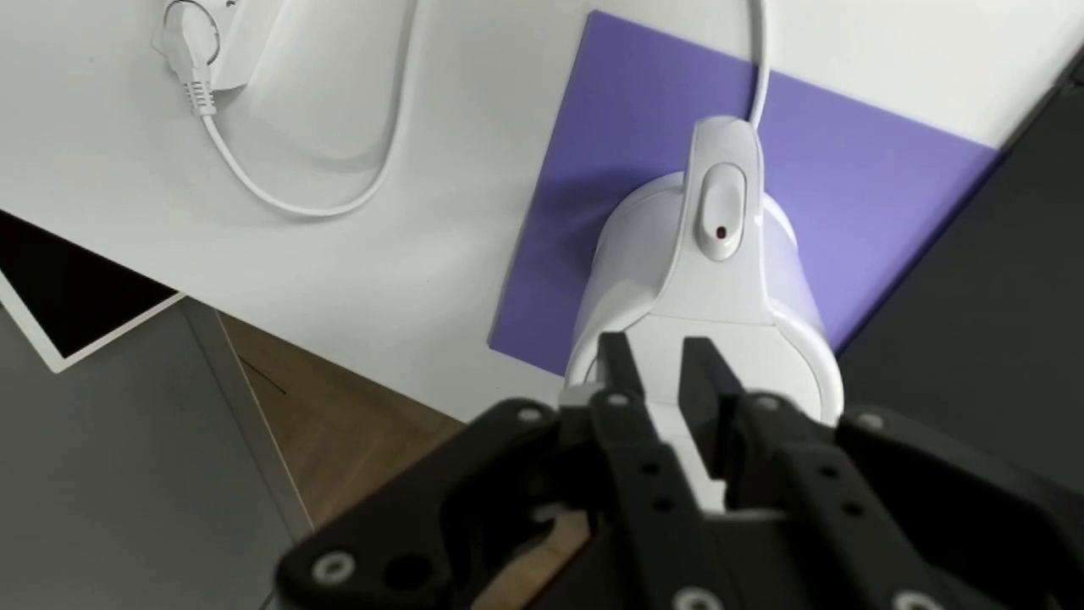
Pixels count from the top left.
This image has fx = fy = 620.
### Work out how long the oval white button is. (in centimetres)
about 4.1 cm

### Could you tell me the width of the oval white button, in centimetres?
about 1.8 cm

